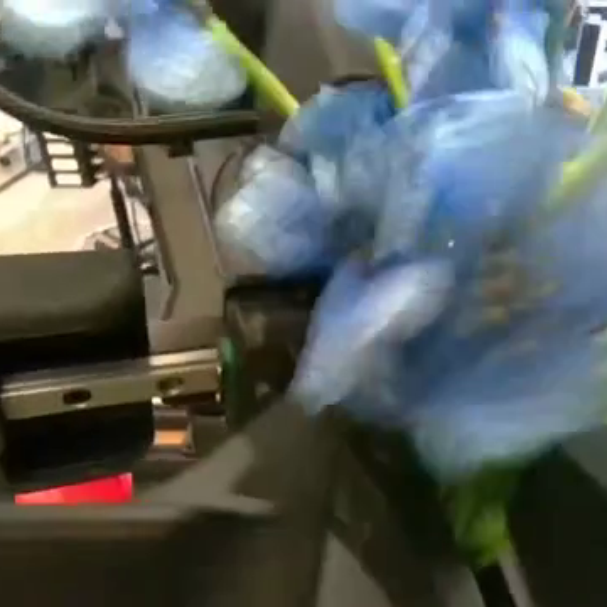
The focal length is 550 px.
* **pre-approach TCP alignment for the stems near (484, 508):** 0.9 cm to the right / 1.2 cm down
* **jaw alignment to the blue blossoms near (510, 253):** 1.0 cm to the right / 3.3 cm up
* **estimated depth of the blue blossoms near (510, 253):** 8.3 cm
